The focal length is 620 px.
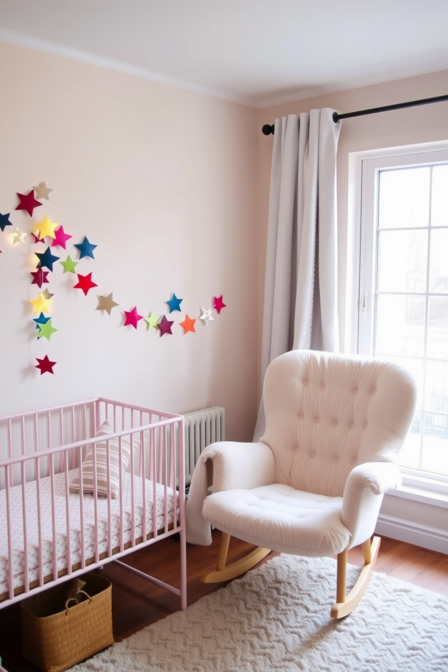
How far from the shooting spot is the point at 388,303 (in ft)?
10.9

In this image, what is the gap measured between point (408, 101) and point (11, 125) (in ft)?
6.08

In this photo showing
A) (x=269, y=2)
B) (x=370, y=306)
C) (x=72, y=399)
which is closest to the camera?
(x=269, y=2)

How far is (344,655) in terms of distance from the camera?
2.19 metres

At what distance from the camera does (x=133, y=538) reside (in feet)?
7.56

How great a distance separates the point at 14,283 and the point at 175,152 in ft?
3.79

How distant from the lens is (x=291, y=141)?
10.9ft

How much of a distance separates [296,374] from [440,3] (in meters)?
1.63

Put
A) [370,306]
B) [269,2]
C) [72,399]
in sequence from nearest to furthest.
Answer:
[269,2]
[72,399]
[370,306]

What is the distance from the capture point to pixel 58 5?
2236 millimetres

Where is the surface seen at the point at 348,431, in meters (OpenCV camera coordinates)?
(0.56, 0.43, 2.79)

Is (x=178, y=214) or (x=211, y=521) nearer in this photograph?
(x=211, y=521)

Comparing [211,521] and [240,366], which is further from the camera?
[240,366]

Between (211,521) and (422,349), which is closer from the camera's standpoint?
(211,521)

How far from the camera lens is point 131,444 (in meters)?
2.33

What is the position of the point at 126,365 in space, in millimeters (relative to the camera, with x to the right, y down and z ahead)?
(-477, 143, 3027)

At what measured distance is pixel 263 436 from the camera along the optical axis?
2984 mm

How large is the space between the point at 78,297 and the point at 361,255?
5.09 ft

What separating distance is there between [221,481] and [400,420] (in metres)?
0.79

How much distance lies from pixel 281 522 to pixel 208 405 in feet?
4.33

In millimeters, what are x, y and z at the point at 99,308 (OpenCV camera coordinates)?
(-579, -127, 2871)

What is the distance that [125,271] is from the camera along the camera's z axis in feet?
9.76

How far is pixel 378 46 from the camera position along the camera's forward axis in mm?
2742
